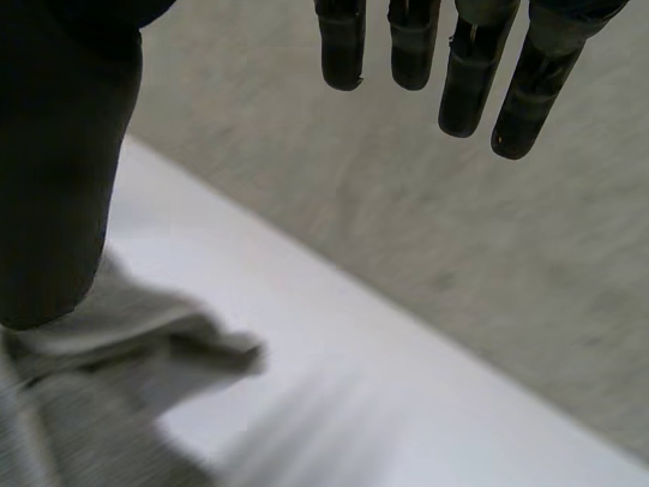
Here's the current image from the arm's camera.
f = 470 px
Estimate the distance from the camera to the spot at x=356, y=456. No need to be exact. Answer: 0.47 meters
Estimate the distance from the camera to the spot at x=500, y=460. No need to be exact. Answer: 0.52 meters
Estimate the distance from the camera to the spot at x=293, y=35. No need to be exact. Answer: 0.71 meters
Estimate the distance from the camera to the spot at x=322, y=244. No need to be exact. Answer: 0.75 meters
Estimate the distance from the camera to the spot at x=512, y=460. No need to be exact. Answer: 0.53 meters
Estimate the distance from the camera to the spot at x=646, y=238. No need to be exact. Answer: 0.57 meters
